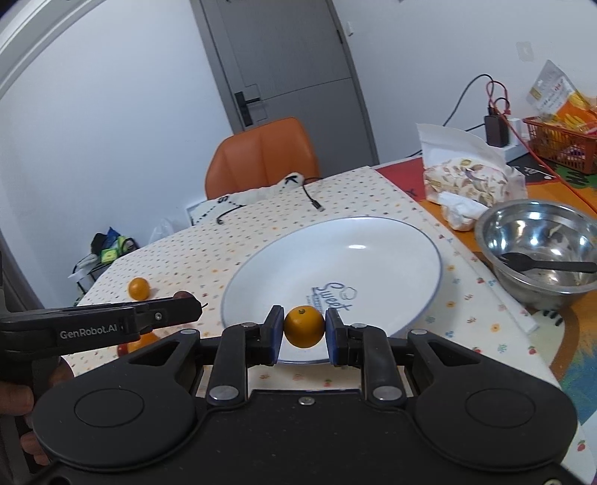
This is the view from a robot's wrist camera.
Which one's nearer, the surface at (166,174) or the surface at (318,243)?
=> the surface at (318,243)
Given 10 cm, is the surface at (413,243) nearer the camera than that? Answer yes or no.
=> no
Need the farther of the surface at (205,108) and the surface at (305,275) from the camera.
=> the surface at (205,108)
